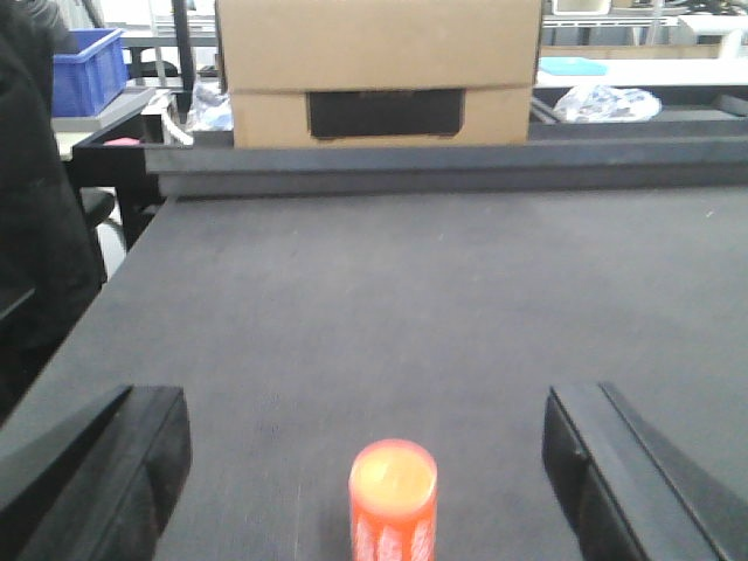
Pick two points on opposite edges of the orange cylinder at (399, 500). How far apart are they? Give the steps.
Actual size ≈ 4.4 cm
Opposite edges: (350, 500), (436, 500)
Size in pixels = 436 - 350 = 86 px
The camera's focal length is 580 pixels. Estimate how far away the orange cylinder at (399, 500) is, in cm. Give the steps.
Distance = focal length · actual size / size in pixels = 580 · 4.4 / 86 = 29.7 cm
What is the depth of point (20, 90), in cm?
85.4
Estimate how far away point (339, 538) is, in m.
0.36
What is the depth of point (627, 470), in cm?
8.8
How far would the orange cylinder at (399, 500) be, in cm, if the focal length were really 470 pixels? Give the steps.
Distance = focal length · actual size / size in pixels = 470 · 4.4 / 86 = 24.0 cm
